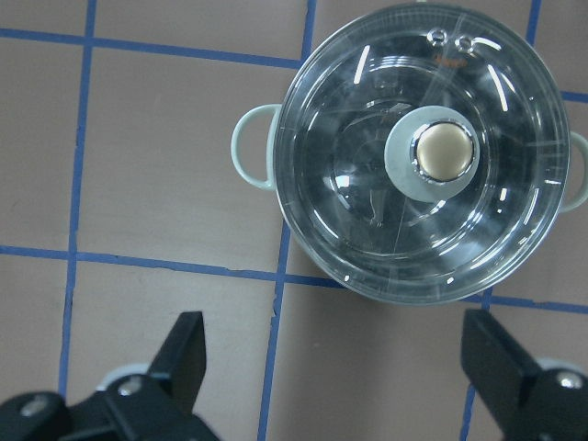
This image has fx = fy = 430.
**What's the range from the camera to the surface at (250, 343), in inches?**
Estimated at 19.7 inches.

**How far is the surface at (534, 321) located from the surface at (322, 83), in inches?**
Roughly 14.6 inches in a straight line.

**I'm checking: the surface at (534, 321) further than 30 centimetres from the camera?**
Yes.

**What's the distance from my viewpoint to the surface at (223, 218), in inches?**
19.1 inches, roughly.

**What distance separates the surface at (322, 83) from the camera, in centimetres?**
Around 35.9 centimetres.

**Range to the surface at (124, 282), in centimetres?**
I'd say 49.1 centimetres.

